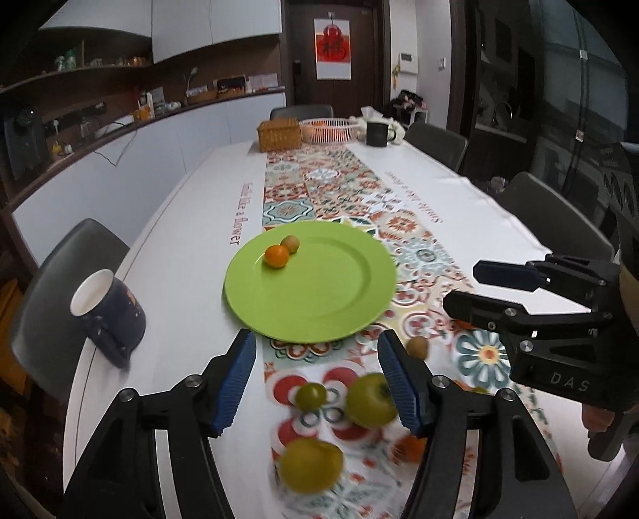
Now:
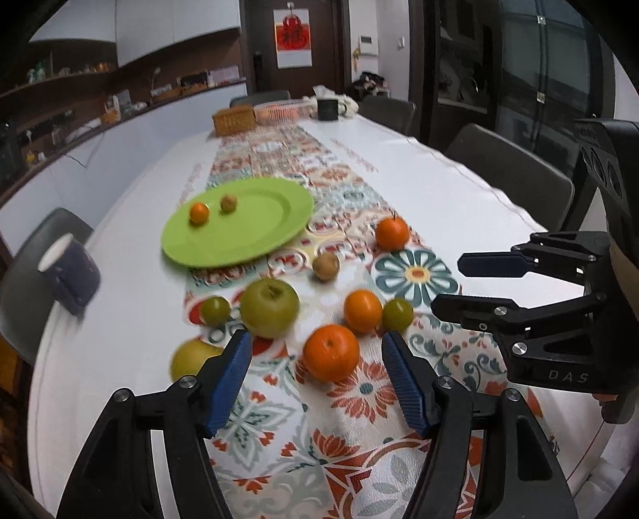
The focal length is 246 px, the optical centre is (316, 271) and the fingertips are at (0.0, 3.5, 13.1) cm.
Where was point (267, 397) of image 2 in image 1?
[366, 477]
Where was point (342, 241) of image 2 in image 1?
[424, 315]
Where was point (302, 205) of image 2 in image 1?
[383, 269]
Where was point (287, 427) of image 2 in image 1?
[383, 501]
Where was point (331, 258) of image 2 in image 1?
[424, 344]
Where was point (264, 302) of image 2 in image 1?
[377, 402]
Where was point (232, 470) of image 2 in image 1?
out of view
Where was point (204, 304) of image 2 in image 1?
[298, 389]
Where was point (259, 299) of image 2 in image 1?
[372, 399]
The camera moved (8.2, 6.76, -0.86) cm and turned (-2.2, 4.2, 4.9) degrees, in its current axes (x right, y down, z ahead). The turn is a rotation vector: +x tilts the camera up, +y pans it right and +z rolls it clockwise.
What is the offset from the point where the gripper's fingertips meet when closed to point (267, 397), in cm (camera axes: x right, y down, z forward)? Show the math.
Match in image 1: (366, 477)
Lens distortion: too large to triangulate
Estimated depth ≈ 16.6 cm
Right of the camera ≈ -3.7 cm
Down from the camera ≈ 9.5 cm
From the fingertips = (right, down, depth) − fingertips = (-3.7, 9.5, 16.6) − (0.0, 3.5, 13.1) = (-3.7, 6.0, 3.5) cm
Is that point where the fingertips would close? no
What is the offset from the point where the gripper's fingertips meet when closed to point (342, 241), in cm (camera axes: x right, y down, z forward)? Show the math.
Match in image 1: (424, 315)
Lens distortion: too large to triangulate
Estimated depth ≈ 29.1 cm
Right of the camera = (x − centre x) × depth / focal length = (342 − 316) × 29.1 / 246 = 3.1 cm
Down from the camera = (y − centre y) × depth / focal length = (241 − 271) × 29.1 / 246 = -3.5 cm
From the fingertips = (right, down, depth) − fingertips = (3.1, -3.5, 29.1) − (0.0, 3.5, 13.1) = (3.1, -7.0, 16.0) cm
Is that point where the fingertips would close? no
